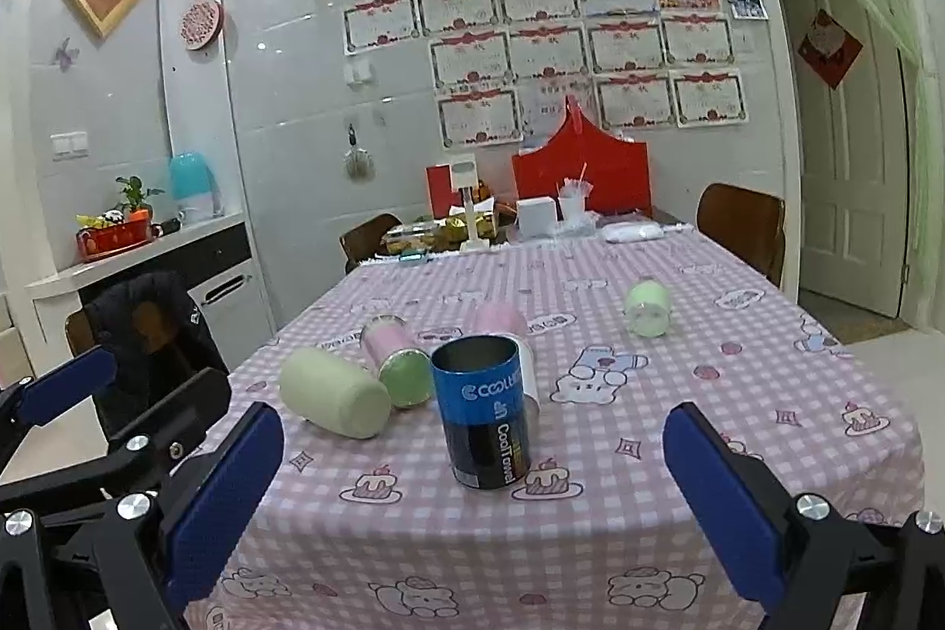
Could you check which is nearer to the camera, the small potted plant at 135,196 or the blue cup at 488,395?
the blue cup
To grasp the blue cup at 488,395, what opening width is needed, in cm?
around 6 cm
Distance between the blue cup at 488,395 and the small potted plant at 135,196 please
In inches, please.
around 65 in
